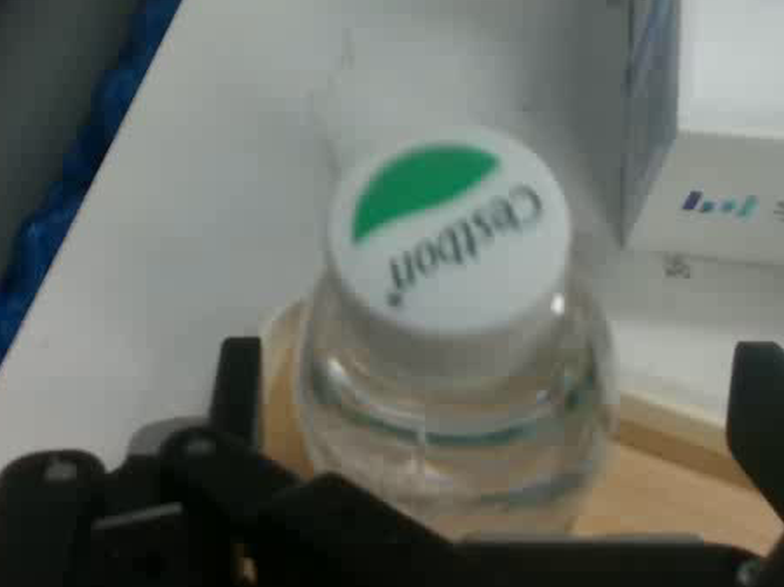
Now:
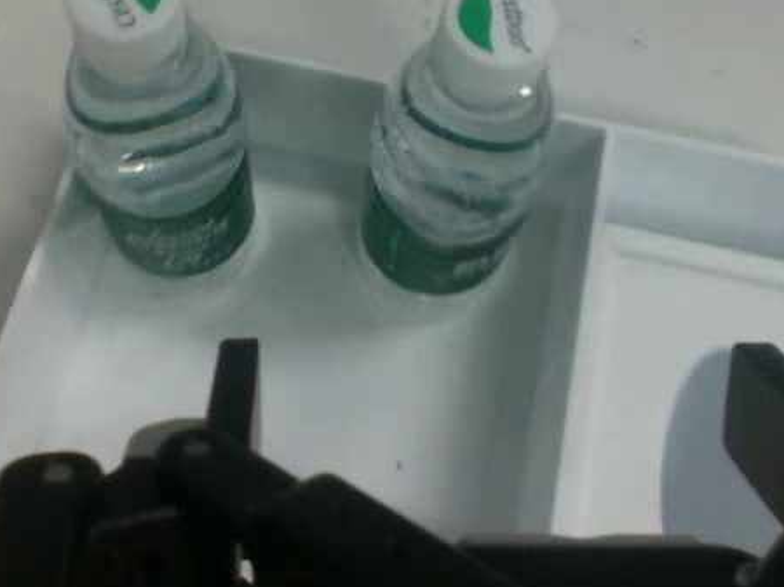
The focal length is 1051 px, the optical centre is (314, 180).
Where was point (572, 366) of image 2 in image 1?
out of view
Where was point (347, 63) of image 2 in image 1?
out of view
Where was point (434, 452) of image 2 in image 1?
out of view
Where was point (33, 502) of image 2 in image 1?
on the gripper
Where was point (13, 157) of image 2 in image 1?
out of view
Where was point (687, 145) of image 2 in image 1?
out of view
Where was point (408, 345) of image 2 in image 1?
out of view
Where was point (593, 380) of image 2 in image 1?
out of view
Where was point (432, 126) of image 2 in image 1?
out of view
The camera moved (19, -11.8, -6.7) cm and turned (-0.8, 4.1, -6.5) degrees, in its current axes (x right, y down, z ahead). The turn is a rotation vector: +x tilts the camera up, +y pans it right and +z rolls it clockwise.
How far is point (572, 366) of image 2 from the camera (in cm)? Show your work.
In image 1: out of view, so can't triangulate
Depth by eye ≈ 38.0 cm
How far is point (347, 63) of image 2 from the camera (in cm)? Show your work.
In image 1: out of view, so can't triangulate
Depth by eye ≈ 49.8 cm
